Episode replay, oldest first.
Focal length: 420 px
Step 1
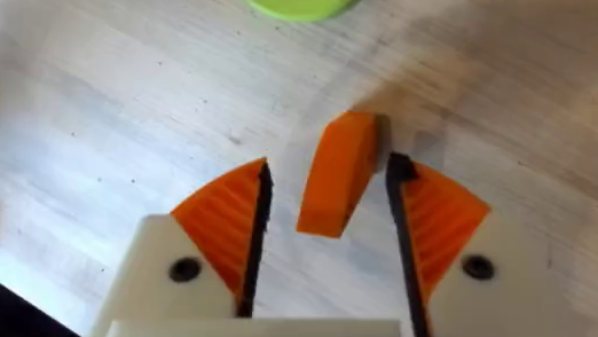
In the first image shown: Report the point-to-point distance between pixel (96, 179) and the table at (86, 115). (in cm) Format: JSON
{"value_cm": 4.8}
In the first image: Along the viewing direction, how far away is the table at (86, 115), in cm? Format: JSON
{"value_cm": 30.9}
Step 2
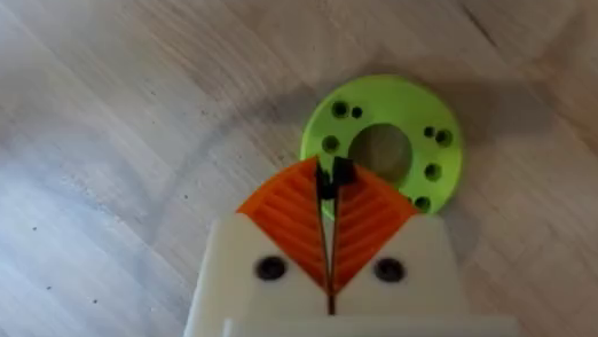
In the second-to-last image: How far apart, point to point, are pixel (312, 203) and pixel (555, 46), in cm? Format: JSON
{"value_cm": 15.1}
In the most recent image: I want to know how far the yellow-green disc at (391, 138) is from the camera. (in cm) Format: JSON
{"value_cm": 23.7}
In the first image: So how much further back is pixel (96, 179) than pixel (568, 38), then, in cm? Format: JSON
{"value_cm": 11.7}
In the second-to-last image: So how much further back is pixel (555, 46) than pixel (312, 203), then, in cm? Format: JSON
{"value_cm": 2.8}
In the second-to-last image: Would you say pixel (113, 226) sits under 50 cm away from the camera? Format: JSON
{"value": true}
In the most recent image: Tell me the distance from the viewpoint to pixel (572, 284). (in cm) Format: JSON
{"value_cm": 25.1}
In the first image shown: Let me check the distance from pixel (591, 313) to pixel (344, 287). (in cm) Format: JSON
{"value_cm": 14.9}
